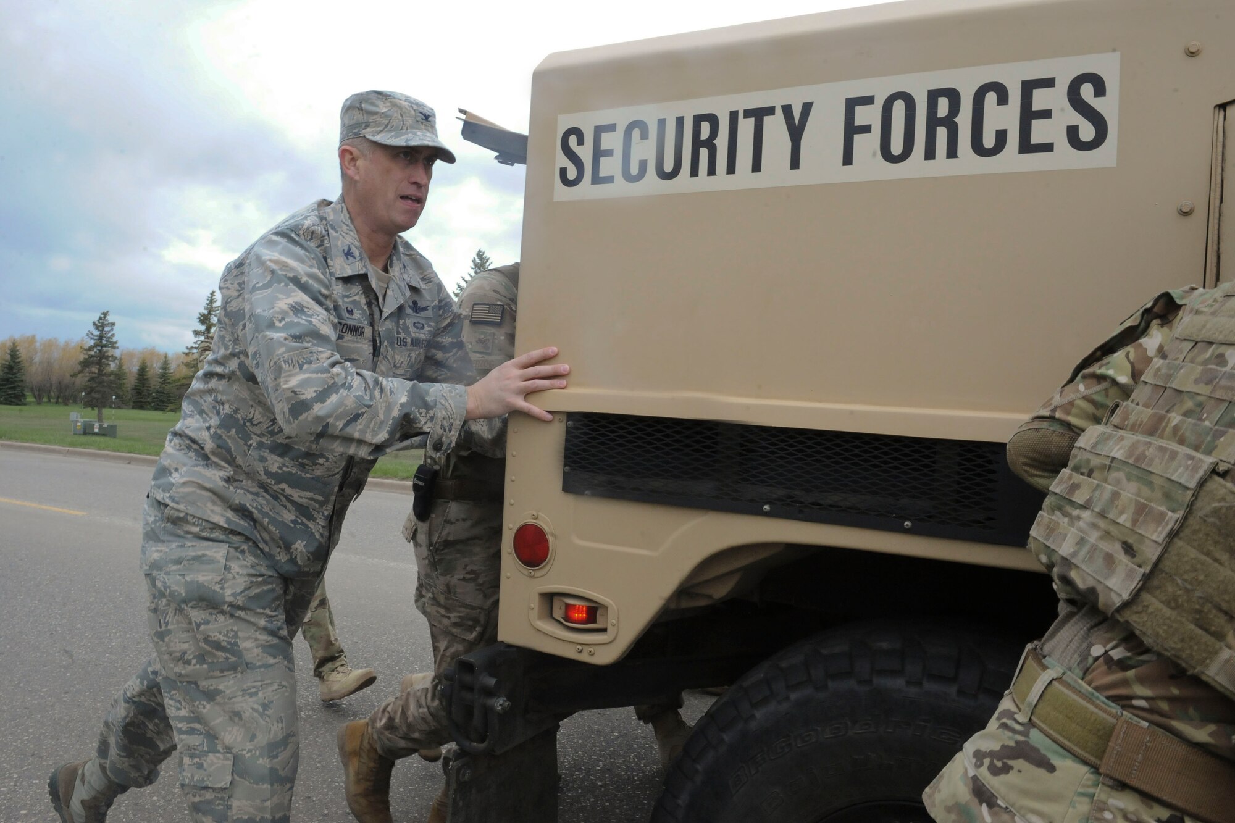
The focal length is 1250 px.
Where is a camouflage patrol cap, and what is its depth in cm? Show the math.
Location: (390, 121)
Edges: (342, 109), (453, 152)
Size in the image = √((453 - 342)² + (152 - 109)²) = 119 px
Actual size ≈ 27.0 cm
Depth = focal length × actual size / size in the image = 1250 × 27.0 / 119 = 283.6 cm
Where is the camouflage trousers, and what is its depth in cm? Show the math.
Location: (446, 612)
Edges: (406, 755), (475, 503)
Size in the image = √((475 - 406)² + (755 - 503)²) = 261 px
Actual size ≈ 67.3 cm
Depth = focal length × actual size / size in the image = 1250 × 67.3 / 261 = 322.3 cm
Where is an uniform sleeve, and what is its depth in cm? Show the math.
Location: (318, 366)
Edges: (244, 272), (447, 445)
Size in the image = √((447 - 244)² + (445 - 272)²) = 267 px
Actual size ≈ 55.6 cm
Depth = focal length × actual size / size in the image = 1250 × 55.6 / 267 = 260.3 cm
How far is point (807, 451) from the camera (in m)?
2.225
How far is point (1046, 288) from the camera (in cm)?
210.7
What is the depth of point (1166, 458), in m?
1.742
